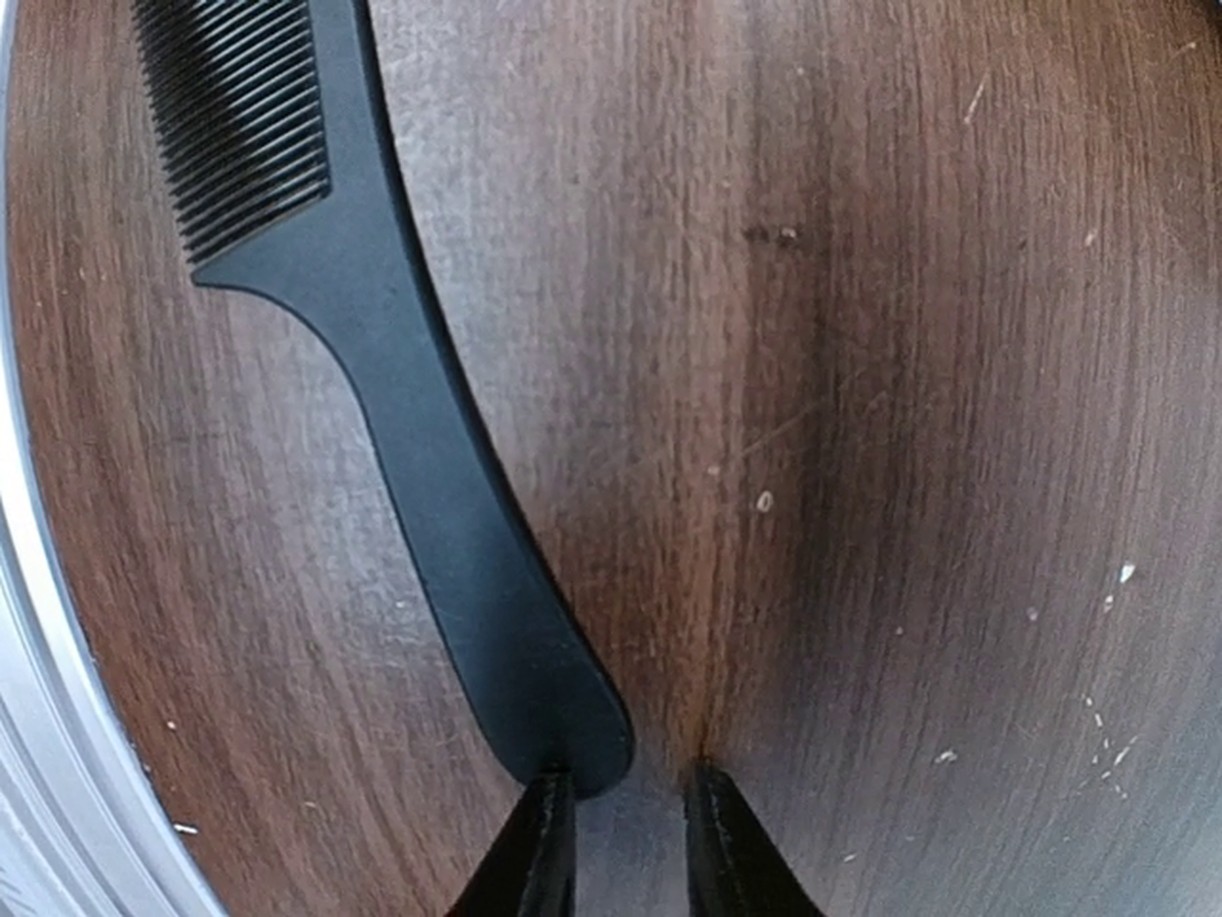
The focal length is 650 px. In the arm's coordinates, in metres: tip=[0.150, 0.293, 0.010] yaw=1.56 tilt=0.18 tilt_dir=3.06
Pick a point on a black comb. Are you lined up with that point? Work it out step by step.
Black comb: pixel (264, 86)
Where the gripper would land: (630, 792)
Gap right in the picture ≈ -0.045 m
Gap up in the picture ≈ 0.107 m
Picture right, in the arm's axes = (cos(yaw), sin(yaw)) = (cos(1.56), sin(1.56)) = (0.011, 1.000)
Picture up, in the arm's axes = (-sin(yaw), cos(yaw)) = (-1.000, 0.011)
Move = gap right · picture right + gap up · picture up = -0.045 · (0.011, 1.000) + 0.107 · (-1.000, 0.011) = (-0.107, -0.044) m
New position = tip + move = (0.150, 0.293) + (-0.107, -0.044) = (0.043, 0.249) m
Length of the move = √((-0.107)² + (-0.044)²) = 0.116 m
Lined up (within 0.02 m)? 0.116 ≥ 0.02, so no
